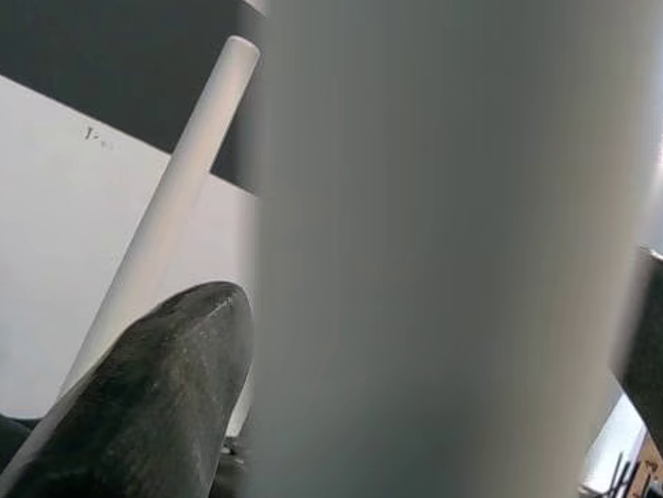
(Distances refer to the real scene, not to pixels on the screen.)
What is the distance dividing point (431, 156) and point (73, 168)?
558 millimetres

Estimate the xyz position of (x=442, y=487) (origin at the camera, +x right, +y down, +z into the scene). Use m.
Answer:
(0.014, 0.030, 0.070)

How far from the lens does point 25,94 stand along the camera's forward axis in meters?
0.502

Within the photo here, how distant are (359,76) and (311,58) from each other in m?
0.029

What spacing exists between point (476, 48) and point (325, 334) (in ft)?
0.130

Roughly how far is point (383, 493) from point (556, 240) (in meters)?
0.039

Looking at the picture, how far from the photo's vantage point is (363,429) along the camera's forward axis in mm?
71

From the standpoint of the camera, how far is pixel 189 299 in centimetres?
9.3

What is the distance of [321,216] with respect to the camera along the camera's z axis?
70 millimetres

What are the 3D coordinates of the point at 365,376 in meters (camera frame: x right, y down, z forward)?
(0.004, 0.016, 0.071)

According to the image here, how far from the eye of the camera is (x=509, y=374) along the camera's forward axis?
0.070 m

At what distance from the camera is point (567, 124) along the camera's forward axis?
64 mm

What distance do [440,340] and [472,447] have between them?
0.046 ft

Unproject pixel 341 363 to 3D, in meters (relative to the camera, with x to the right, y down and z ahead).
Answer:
(0.002, 0.015, 0.072)

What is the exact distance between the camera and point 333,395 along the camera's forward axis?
7.3cm

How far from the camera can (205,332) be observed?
0.081 metres

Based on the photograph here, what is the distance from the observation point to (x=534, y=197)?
0.215 feet
